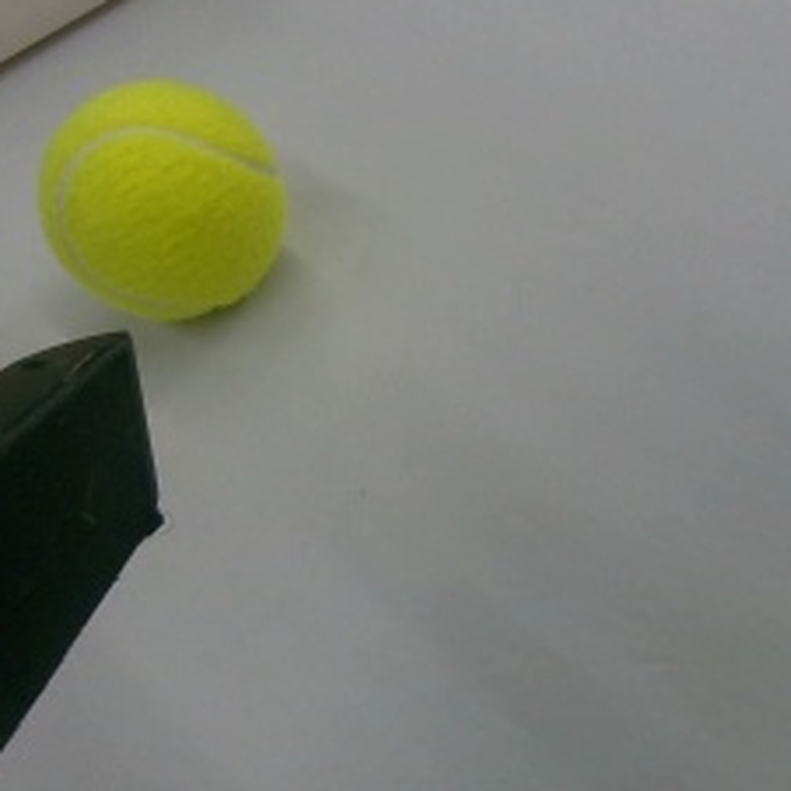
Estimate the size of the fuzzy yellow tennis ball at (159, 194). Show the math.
Real size ≈ 6.3 cm
Opposite edges: (123, 86), (198, 311)
Apparent size = √((198 − 123)² + (311 − 86)²) = 237 px
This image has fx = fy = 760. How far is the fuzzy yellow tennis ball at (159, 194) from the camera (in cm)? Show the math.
Depth = focal length × real size / apparent size = 760 × 6.3 / 237 = 20.2 cm
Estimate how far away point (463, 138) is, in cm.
28.7
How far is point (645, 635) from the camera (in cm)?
17.7
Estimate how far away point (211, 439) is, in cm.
21.5
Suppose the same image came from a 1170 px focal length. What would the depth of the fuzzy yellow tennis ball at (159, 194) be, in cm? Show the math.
Depth = focal length × real size / apparent size = 1170 × 6.3 / 237 = 31.1 cm
